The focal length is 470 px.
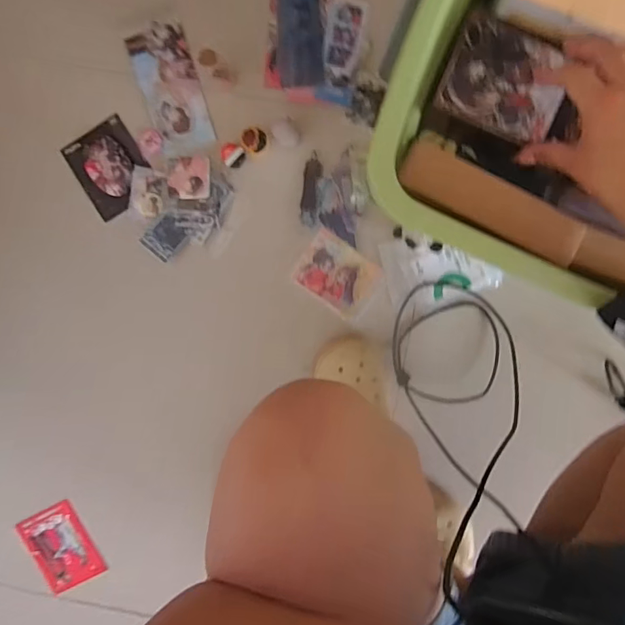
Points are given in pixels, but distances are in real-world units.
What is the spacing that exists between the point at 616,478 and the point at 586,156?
0.933 feet

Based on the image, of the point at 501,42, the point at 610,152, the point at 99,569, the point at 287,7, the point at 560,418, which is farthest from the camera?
the point at 99,569

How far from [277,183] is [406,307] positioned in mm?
248

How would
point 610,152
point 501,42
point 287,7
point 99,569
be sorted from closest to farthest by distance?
point 610,152
point 501,42
point 287,7
point 99,569

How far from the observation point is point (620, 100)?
31.8cm

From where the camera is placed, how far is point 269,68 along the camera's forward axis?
61.8 cm

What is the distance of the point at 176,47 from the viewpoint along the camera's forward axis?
2.054ft

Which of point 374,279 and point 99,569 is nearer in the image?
point 374,279

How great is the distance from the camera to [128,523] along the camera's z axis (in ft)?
2.524

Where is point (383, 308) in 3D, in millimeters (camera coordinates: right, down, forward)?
(101, -6, 651)

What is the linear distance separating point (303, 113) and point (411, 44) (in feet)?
0.933

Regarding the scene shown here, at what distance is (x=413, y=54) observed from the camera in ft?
1.157

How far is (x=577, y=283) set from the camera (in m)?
0.363

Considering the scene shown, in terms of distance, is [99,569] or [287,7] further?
[99,569]

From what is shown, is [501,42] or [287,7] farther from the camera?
[287,7]

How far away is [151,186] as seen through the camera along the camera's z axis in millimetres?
639

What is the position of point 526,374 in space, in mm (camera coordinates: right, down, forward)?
(323, 92, 695)

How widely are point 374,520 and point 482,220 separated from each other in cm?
25.7

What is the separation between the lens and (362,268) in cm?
64.3

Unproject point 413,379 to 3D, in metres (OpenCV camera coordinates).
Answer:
(0.143, 0.093, 0.656)

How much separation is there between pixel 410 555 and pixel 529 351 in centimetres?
51.5

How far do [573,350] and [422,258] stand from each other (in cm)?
25.9

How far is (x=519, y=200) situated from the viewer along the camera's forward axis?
0.374 m
